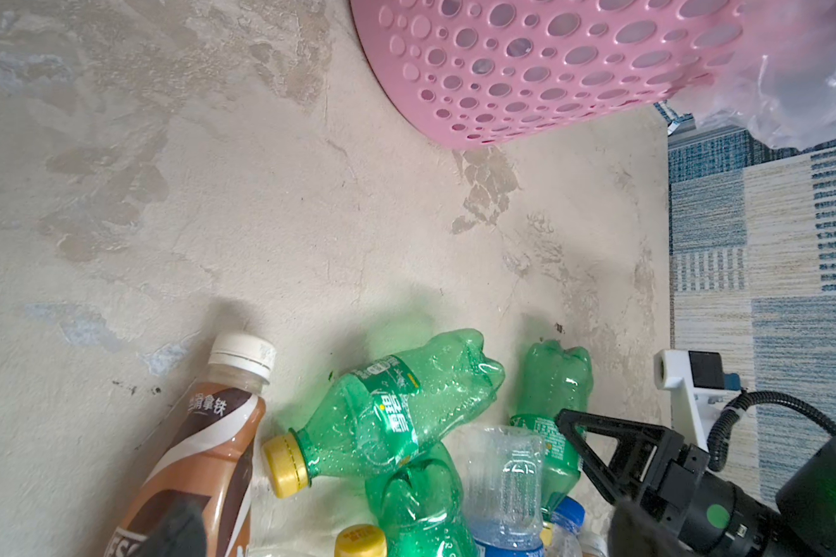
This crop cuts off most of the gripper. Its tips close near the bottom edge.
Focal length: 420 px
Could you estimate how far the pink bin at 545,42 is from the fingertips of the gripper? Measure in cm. 23.7
